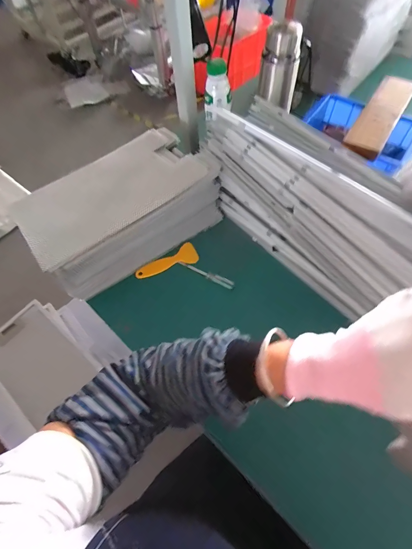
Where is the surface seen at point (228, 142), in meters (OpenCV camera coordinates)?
(0.045, -0.269, 0.597)

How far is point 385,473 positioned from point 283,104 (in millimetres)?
757

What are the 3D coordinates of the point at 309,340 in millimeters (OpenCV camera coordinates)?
(82, 53, 234)

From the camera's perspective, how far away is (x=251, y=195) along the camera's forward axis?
57.0 centimetres

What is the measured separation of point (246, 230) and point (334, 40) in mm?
594

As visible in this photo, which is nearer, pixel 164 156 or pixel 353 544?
pixel 353 544

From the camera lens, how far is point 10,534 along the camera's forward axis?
0.181 meters

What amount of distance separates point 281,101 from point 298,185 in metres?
0.287

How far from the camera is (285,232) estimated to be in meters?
0.551

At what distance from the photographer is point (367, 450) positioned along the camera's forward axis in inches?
19.72

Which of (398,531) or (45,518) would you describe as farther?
(398,531)

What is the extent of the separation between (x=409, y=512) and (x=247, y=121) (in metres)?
0.699

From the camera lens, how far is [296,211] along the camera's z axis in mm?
519

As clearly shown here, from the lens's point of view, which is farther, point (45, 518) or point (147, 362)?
point (147, 362)

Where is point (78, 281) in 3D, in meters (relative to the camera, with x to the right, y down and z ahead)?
(-0.232, 0.012, 0.533)

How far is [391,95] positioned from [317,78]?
11.91 inches

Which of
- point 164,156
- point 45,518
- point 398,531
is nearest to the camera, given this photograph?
point 45,518

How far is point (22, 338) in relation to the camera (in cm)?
87.4

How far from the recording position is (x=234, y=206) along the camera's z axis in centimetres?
62.5

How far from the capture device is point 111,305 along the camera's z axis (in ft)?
1.880

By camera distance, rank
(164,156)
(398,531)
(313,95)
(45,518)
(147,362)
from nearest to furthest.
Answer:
(45,518) → (147,362) → (398,531) → (164,156) → (313,95)

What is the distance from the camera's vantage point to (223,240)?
666 mm

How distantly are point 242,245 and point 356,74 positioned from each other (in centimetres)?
63.1
